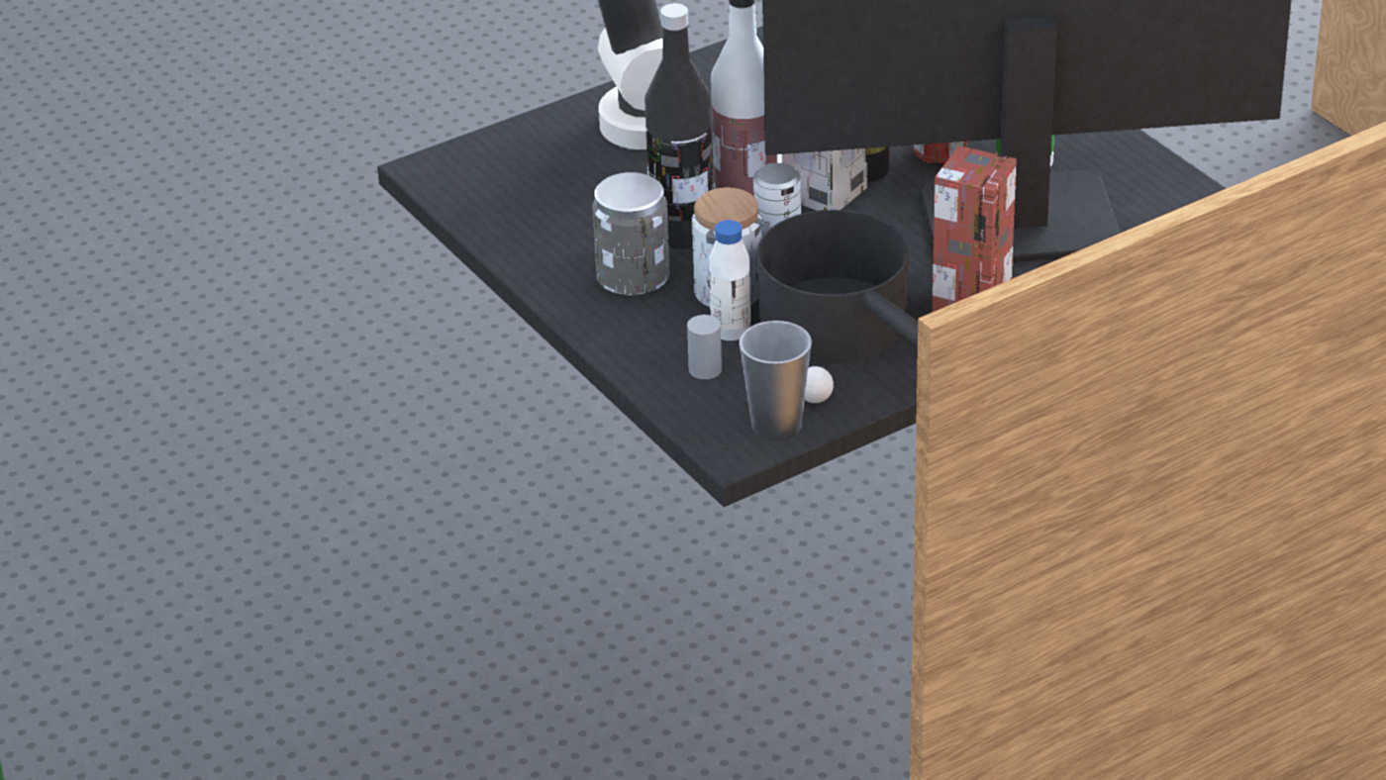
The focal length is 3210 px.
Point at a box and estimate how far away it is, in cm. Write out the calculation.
Location: (972, 225)
Edges: (934, 228), (1013, 230)
Apparent size = √((1013 − 934)² + (230 − 228)²) = 79 px
Real size ≈ 8.9 cm
Depth = focal length × real size ÷ apparent size = 3210 × 8.9 ÷ 79 = 361.6 cm
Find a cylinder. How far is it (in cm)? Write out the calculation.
Location: (704, 346)
Edges: (703, 315), (705, 378)
Apparent size = √((705 − 703)² + (378 − 315)²) = 63 px
Real size ≈ 7.1 cm
Depth = focal length × real size ÷ apparent size = 3210 × 7.1 ÷ 63 = 361.8 cm
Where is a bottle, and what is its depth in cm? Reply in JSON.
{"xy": [730, 280], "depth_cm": 357.4}
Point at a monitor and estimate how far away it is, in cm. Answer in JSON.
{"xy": [1017, 85], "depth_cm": 364.9}
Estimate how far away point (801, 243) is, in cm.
367.5
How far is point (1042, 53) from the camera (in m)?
3.627
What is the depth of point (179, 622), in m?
4.321
